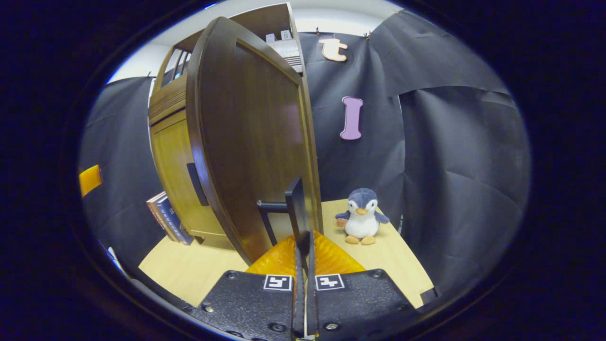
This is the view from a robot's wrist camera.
The point at x=336, y=127 lies at roughly 9.0 inches from the camera.
The estimated distance from the point at x=336, y=127 to the point at x=432, y=197 is 7.9 inches.
The camera sees the point at x=338, y=114 at a depth of 8.7 inches.
